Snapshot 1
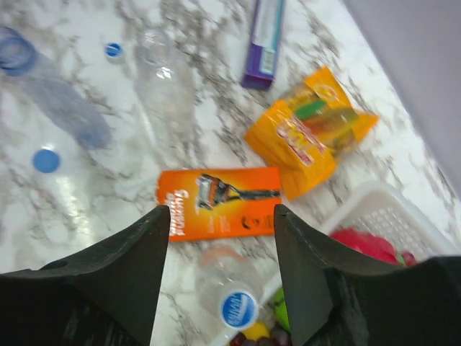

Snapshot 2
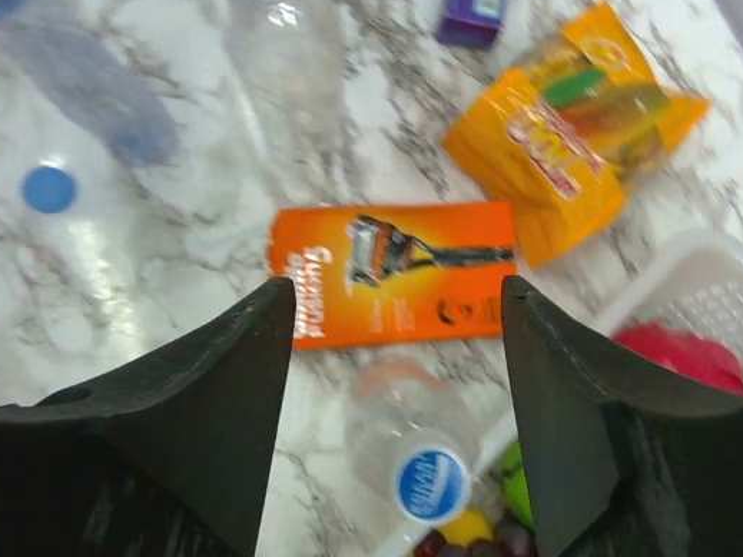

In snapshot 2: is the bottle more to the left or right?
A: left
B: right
A
